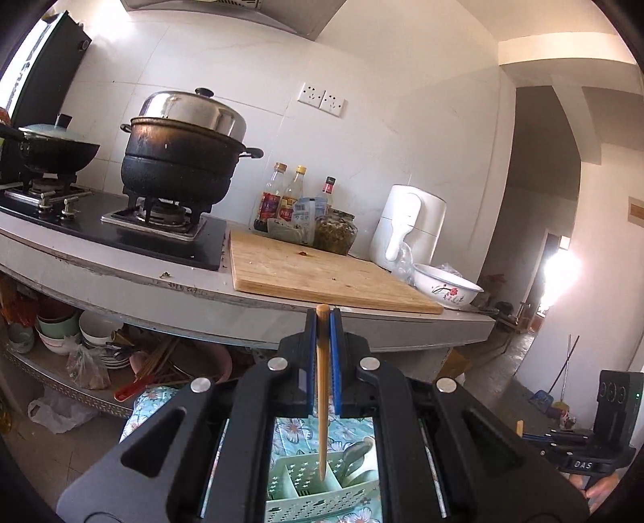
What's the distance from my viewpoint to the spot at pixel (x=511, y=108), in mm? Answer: 1159 mm
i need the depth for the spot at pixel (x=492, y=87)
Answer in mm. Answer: 1055 mm
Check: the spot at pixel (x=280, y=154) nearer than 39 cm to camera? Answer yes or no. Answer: no
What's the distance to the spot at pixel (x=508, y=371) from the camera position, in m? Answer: 1.942 m
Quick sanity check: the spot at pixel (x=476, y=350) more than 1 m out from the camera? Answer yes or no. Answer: yes
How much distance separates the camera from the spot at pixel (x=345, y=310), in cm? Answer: 37.6 cm
